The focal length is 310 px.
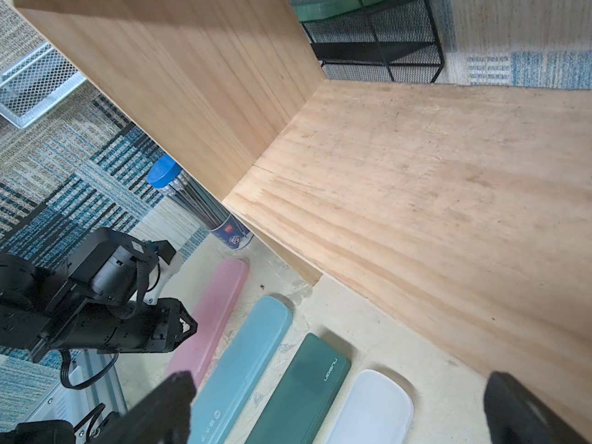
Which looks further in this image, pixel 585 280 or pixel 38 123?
pixel 38 123

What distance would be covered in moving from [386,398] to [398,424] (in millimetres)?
28

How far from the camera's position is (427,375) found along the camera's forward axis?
346 mm

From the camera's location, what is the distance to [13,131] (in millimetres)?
572

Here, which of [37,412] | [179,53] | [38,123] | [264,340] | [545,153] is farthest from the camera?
[37,412]

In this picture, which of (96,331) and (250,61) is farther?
(96,331)

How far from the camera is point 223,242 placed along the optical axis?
0.706 meters

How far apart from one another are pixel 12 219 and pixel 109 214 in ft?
0.455

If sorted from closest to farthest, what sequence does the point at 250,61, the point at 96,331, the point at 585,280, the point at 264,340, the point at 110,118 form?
the point at 585,280
the point at 250,61
the point at 96,331
the point at 264,340
the point at 110,118

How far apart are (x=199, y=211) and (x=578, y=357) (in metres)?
0.560

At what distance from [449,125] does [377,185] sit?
0.078 metres

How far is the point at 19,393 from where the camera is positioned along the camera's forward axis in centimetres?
70.1

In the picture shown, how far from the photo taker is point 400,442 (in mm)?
325

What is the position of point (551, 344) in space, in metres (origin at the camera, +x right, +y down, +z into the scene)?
(0.125, 0.056, 0.135)

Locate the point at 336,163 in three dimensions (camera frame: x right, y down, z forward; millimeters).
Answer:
(41, -54, 301)

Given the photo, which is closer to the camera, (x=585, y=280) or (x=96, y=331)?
(x=585, y=280)

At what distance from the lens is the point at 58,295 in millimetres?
332

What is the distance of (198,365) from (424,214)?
0.478m

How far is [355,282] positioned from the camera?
0.216 meters

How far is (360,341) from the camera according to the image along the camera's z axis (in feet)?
1.361

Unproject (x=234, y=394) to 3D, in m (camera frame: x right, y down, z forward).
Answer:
(-0.086, 0.234, 0.470)

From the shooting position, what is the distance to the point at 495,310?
0.157 metres

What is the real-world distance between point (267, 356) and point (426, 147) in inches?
14.52
